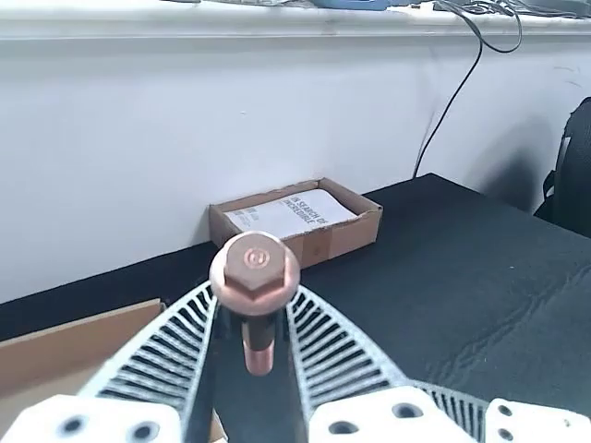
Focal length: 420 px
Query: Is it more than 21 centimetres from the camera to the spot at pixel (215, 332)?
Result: no
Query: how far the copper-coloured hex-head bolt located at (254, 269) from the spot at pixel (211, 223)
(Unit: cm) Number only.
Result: 40.7
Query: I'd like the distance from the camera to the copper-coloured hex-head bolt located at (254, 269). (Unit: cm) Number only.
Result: 10.0
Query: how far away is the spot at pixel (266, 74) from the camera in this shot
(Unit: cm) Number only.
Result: 47.5
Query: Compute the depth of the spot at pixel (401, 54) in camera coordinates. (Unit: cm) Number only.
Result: 57.6
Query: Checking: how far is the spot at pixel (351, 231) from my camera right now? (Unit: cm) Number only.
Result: 50.6
